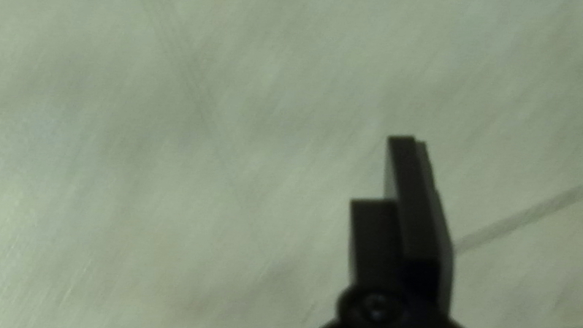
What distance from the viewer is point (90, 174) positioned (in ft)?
1.073

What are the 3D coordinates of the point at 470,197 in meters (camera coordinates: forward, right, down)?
(0.358, 0.083, 0.016)

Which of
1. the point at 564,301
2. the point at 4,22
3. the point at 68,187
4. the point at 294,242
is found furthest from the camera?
the point at 564,301

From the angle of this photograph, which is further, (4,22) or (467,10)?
(467,10)

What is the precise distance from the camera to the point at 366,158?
345 mm

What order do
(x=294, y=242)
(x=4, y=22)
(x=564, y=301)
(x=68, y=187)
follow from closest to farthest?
(x=4, y=22) → (x=68, y=187) → (x=294, y=242) → (x=564, y=301)

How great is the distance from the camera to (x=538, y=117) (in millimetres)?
353

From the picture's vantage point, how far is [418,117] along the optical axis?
34.4 cm

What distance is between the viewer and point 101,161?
1.070 ft

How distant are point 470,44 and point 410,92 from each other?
0.034 metres

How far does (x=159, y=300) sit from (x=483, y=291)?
15.2 centimetres

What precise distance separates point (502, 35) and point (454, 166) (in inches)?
2.46

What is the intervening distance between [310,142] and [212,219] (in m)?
0.054

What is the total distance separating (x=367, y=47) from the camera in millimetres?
332

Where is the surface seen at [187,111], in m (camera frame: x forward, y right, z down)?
(0.326, -0.043, -0.022)

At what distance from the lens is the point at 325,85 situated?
1.092 feet

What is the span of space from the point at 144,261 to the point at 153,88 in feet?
0.250

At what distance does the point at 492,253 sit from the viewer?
1.204 ft

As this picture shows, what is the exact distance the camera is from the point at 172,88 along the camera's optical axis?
0.323 m

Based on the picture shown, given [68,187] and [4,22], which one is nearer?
[4,22]

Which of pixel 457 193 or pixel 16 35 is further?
pixel 457 193

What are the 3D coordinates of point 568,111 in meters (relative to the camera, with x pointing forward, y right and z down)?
(0.355, 0.128, -0.024)

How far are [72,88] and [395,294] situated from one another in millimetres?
237
